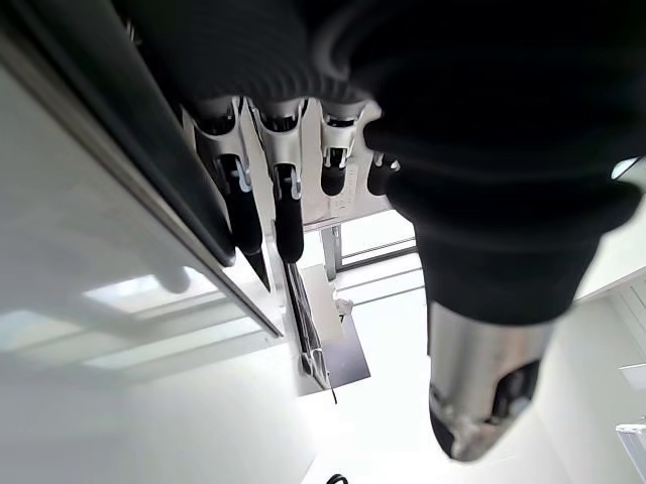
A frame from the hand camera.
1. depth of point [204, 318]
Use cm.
around 10.4 centimeters
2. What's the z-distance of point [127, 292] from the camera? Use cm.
around 6.8 centimeters
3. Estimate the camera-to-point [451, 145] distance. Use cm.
around 5.1 centimeters
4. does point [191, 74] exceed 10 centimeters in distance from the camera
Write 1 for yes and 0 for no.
0
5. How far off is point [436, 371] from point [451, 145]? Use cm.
around 5.9 centimeters
